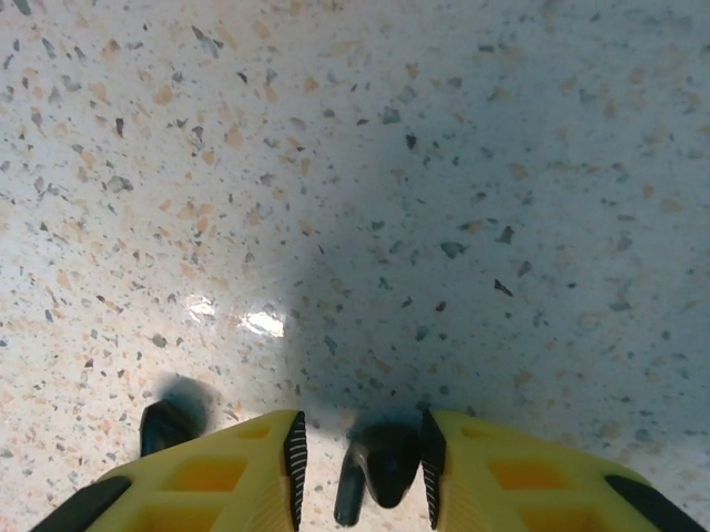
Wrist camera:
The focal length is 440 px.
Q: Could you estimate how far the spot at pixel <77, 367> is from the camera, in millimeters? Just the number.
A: 110
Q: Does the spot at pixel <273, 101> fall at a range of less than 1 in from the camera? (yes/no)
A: No.
